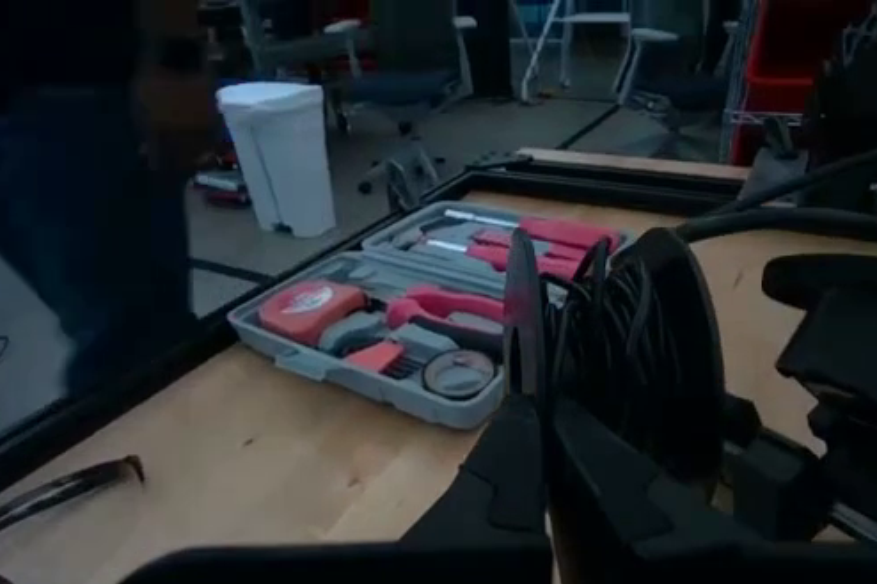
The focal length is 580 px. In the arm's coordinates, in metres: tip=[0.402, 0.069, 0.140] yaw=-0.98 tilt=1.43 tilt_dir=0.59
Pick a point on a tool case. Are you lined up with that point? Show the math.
Tool case: pixel (398, 268)
Where the gripper would land if lowered vertically: (548, 424)
Error right in the picture ~ -0.085 m
Error up in the picture ~ 0.320 m
Picture right, in the arm's axes = (cos(yaw), sin(yaw)) = (cos(-0.98), sin(-0.98)) = (0.557, -0.830)
Picture up, in the arm's axes = (-sin(yaw), cos(yaw)) = (0.830, 0.557)
Move = error right * picture right + error up * picture up = -0.085 * (0.557, -0.830) + 0.320 * (0.830, 0.557) = (0.218, 0.249) m
Target = tip + move = (0.402, 0.069) + (0.218, 0.249) = (0.620, 0.318) m
Length of the move = sqrt(0.218**2 + 0.249**2) = 0.331 m
Lined up (within 0.02 m)? 0.331 >= 0.02, so no
